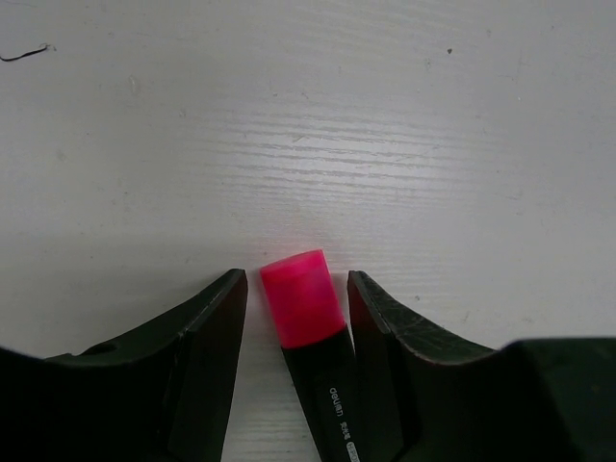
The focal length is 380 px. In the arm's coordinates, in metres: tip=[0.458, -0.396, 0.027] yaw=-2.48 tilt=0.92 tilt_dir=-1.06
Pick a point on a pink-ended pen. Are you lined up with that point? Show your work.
Pink-ended pen: pixel (304, 307)
Going straight down, the gripper lands at: (295, 277)
Gap right in the image: about 0.002 m
Gap up in the image: about -0.010 m
Image right, in the arm's axes = (cos(yaw), sin(yaw)) = (cos(-2.48), sin(-2.48)) = (-0.789, -0.614)
Image up, in the arm's axes = (-sin(yaw), cos(yaw)) = (0.614, -0.789)
Move = gap right * image right + gap up * image up = 0.002 * (-0.789, -0.614) + (-0.010) * (0.614, -0.789) = (-0.008, 0.007) m
Target = tip + move = (0.458, -0.396) + (-0.008, 0.007) = (0.450, -0.389) m
Length of the move = sqrt((-0.008)^2 + 0.007^2) = 0.011 m
Lined up (within 0.02 m)? 0.011 < 0.02, so yes
